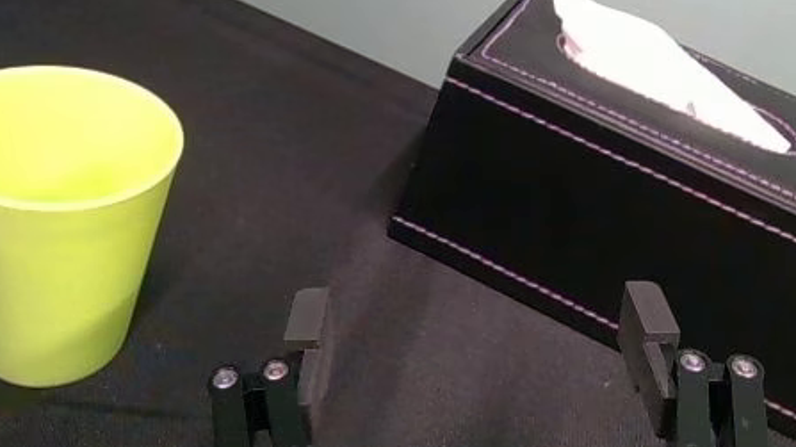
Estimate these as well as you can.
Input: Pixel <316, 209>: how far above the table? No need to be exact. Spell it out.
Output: Zero millimetres.
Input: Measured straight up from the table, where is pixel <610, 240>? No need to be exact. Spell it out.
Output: Fifty-one millimetres.
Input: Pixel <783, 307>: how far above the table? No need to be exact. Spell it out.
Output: Fifty-eight millimetres.
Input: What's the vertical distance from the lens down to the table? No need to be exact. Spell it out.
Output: Two hundred six millimetres.
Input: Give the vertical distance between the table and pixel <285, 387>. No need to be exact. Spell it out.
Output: Eighty-four millimetres.
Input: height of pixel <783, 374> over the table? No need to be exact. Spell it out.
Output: Twenty-nine millimetres.
